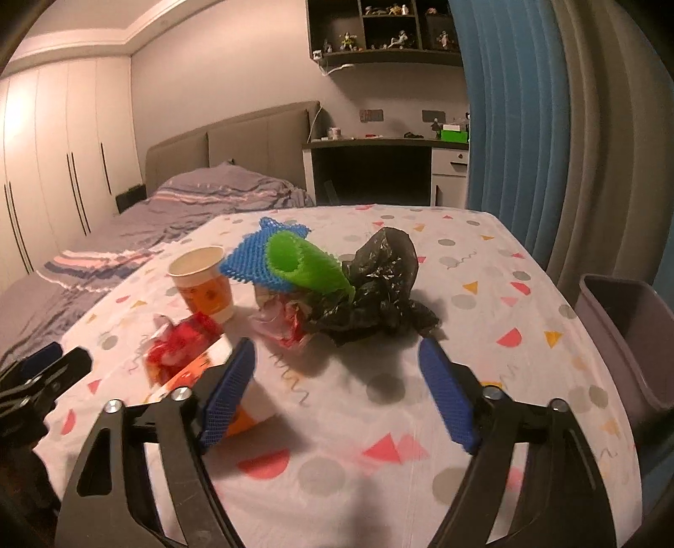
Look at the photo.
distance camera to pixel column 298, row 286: 235 mm
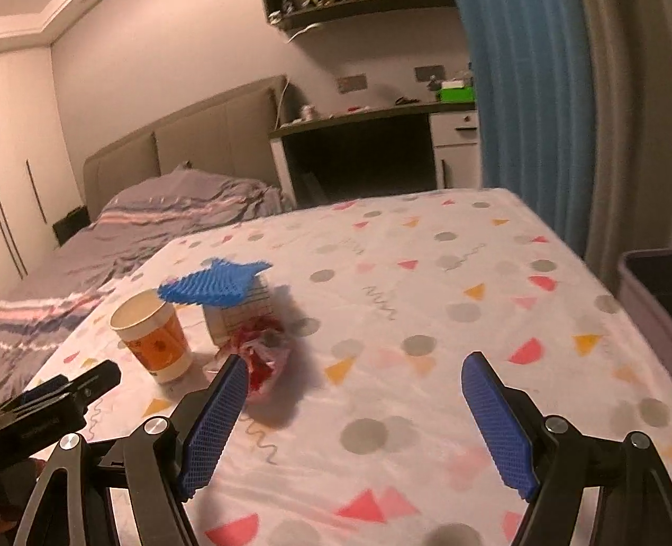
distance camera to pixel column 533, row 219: 447 mm
